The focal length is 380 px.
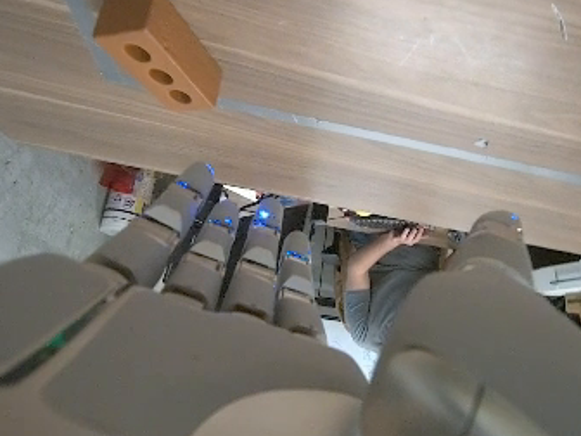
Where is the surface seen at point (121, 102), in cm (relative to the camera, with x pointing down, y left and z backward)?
(-13.9, 21.9, -52.8)

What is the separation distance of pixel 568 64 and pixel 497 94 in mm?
66

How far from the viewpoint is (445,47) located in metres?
0.33

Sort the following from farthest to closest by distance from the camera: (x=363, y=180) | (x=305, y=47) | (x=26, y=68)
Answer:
1. (x=363, y=180)
2. (x=26, y=68)
3. (x=305, y=47)

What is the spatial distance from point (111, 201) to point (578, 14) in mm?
1120

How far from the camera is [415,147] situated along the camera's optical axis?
1.673ft

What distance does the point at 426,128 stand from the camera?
1.523 feet

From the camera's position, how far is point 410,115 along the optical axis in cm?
44.1

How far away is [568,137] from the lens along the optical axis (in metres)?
0.43

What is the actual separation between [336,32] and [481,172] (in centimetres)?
32.8

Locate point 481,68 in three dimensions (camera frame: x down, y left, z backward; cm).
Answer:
(-12.9, -17.9, -34.6)

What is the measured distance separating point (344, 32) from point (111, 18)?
0.20m

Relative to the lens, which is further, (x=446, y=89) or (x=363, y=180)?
(x=363, y=180)

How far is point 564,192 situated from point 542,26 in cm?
36.7

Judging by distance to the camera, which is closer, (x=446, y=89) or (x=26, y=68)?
(x=446, y=89)

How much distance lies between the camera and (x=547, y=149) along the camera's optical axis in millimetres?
455

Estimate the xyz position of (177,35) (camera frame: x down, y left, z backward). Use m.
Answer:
(-0.148, 0.098, -0.349)

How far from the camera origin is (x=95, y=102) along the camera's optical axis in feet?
1.77

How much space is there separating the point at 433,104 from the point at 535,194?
0.30m

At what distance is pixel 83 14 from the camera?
0.38 m

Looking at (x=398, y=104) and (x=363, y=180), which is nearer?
(x=398, y=104)

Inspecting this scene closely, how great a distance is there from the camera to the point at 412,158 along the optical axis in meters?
0.54

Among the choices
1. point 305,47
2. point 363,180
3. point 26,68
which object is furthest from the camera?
point 363,180
